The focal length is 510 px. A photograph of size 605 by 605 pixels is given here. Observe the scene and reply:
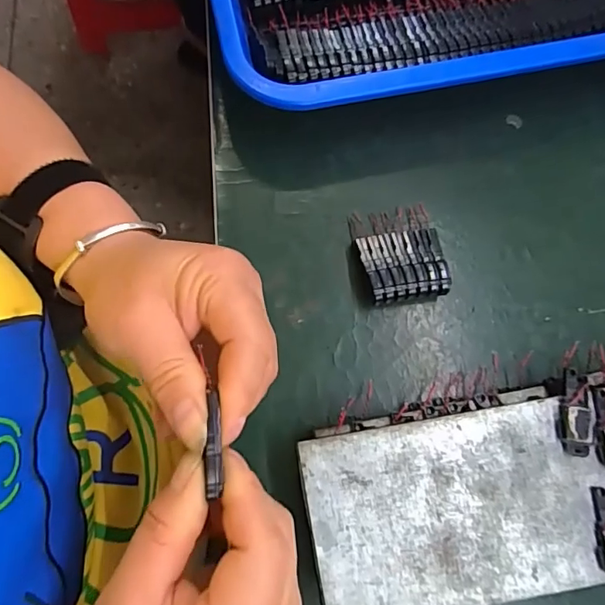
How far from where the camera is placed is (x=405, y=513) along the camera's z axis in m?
0.241

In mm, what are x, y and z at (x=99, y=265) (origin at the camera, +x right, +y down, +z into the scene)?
(-96, -18, 229)

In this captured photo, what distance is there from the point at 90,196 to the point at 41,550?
0.167m

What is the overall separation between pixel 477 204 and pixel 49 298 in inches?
10.14

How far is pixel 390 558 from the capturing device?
0.774 feet

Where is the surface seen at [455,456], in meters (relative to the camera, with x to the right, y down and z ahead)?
(0.070, 0.070, 0.248)

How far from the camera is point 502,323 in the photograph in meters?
0.293

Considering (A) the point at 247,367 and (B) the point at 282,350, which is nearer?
(A) the point at 247,367

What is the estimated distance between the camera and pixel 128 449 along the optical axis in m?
0.300

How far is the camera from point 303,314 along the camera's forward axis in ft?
0.933

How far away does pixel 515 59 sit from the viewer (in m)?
0.282

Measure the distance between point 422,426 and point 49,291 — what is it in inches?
8.25

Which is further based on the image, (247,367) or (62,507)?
(62,507)

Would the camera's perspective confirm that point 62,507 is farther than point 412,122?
No

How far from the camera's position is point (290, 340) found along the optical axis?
0.280 meters

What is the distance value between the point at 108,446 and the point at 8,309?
111mm

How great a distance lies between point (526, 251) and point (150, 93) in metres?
1.151

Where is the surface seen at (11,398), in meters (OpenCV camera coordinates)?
(-0.127, 0.040, 0.215)

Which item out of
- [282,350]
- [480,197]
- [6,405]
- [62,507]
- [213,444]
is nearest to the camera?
[213,444]

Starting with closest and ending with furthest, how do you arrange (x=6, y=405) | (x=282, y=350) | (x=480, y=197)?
1. (x=6, y=405)
2. (x=282, y=350)
3. (x=480, y=197)

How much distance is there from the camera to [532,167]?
1.050 feet

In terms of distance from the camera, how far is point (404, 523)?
0.785 ft

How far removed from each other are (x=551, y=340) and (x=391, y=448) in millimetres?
118
